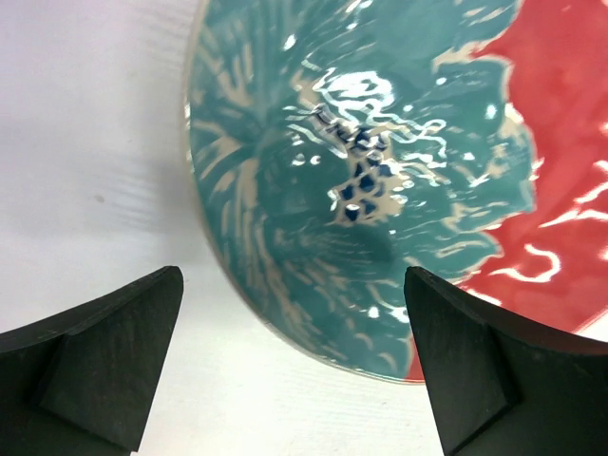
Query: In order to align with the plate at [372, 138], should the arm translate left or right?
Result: Right
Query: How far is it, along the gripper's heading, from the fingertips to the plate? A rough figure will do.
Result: 0.03 metres
